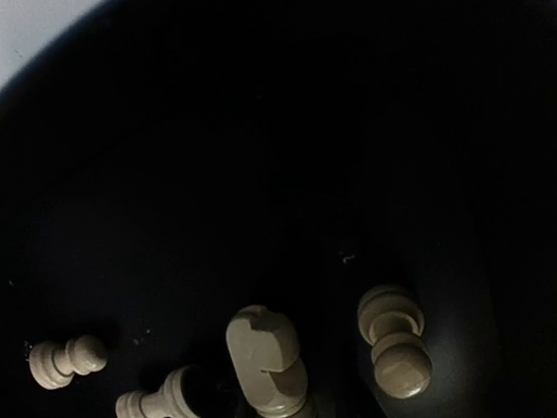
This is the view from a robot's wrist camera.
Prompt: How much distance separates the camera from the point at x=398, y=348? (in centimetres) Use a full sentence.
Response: Looking through the camera, the point at x=398, y=348 is about 6.5 centimetres away.

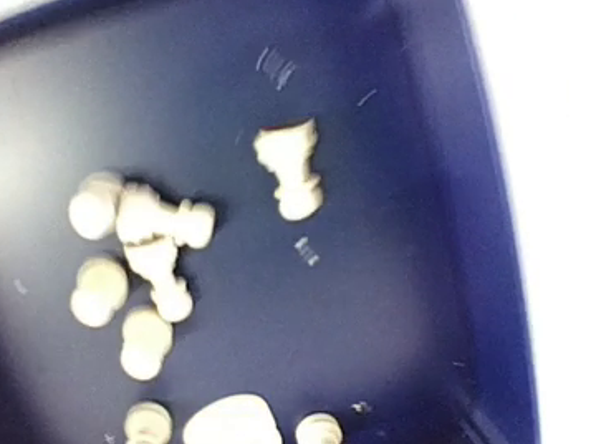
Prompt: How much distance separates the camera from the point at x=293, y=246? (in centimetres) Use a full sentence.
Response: Looking through the camera, the point at x=293, y=246 is about 18.9 centimetres away.

